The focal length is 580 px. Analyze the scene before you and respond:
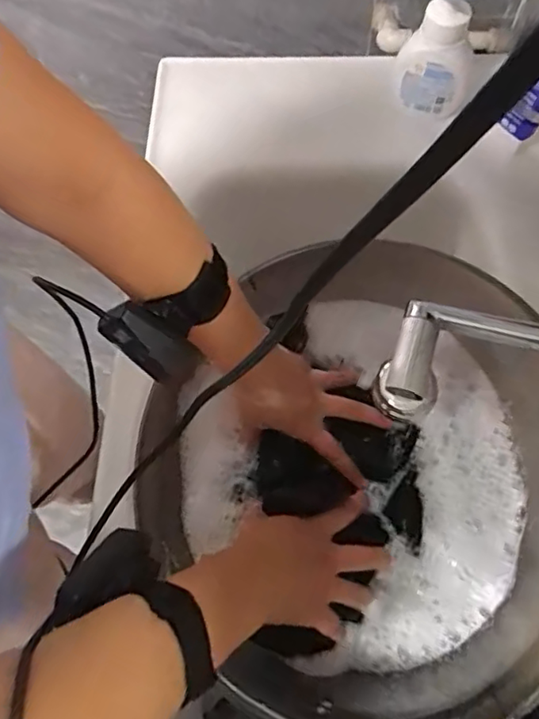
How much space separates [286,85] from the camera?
0.69m

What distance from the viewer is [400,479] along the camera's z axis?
1.807 ft

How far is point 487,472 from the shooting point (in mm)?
553

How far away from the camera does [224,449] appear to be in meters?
0.56

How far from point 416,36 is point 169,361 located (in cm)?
43.9

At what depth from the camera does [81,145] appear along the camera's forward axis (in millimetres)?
323

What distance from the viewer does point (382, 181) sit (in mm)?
664

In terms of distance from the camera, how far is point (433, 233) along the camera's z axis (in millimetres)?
653

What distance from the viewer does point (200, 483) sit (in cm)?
55.3

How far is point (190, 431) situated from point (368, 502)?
175 millimetres

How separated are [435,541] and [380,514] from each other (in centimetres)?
5.0

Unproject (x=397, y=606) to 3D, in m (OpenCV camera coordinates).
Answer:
(0.108, 0.198, 0.529)

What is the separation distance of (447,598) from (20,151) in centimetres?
47.6

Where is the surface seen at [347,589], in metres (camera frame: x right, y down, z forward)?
(0.065, 0.181, 0.519)

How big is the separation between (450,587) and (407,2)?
2.548 ft

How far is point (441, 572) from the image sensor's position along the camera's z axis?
530mm

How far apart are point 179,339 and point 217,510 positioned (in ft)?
0.63

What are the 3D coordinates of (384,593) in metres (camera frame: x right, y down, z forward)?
(0.098, 0.189, 0.533)
